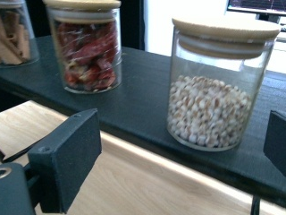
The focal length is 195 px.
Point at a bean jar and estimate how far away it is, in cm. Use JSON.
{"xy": [217, 89], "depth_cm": 12.0}
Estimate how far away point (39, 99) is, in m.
0.198
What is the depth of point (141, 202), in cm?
33.0
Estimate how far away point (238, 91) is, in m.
0.121
